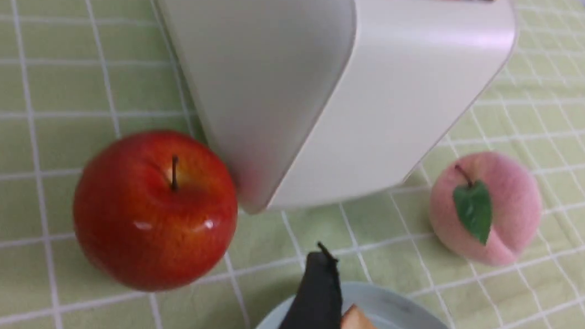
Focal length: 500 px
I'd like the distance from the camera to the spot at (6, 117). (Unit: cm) About 28.4 cm.
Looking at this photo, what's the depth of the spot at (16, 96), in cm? About 29.3 cm.
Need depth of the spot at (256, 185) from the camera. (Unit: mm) About 276 mm.
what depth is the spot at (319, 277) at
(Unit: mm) About 102 mm.
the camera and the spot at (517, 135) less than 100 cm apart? Yes.
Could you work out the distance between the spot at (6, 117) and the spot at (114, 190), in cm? About 11.5 cm.
